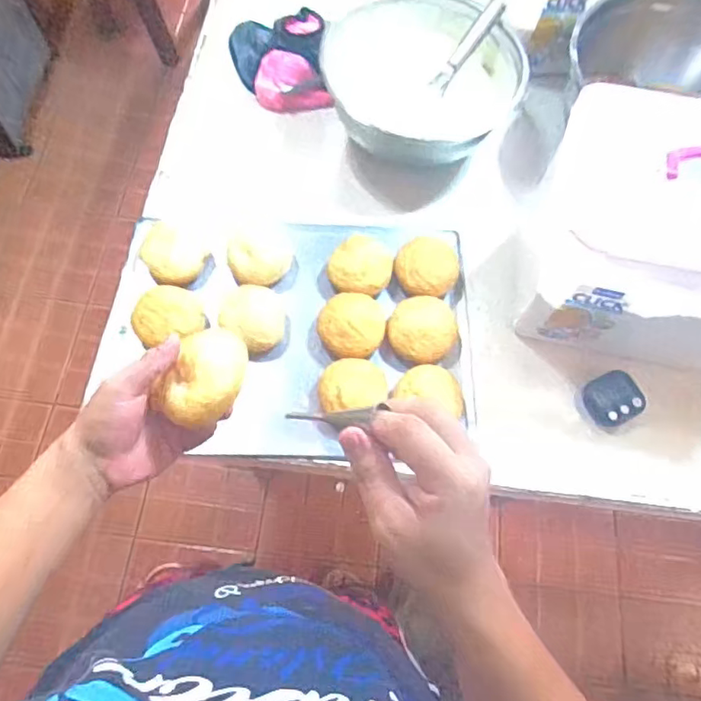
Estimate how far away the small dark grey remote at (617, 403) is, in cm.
69.9
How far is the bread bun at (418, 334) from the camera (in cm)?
70.5
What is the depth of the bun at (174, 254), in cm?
71.8
